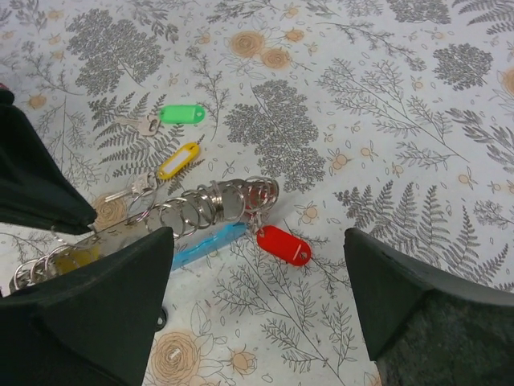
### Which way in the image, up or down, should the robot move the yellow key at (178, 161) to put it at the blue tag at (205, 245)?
Down.

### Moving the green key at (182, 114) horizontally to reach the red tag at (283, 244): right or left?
Right.

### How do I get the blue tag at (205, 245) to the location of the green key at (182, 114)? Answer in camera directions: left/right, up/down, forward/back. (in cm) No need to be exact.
Left: 3 cm, then up: 13 cm, then forward: 6 cm.

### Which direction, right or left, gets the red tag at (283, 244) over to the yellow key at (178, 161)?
Left.

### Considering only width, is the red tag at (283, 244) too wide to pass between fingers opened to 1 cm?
Yes.

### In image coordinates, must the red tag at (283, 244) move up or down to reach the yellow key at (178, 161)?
Up.

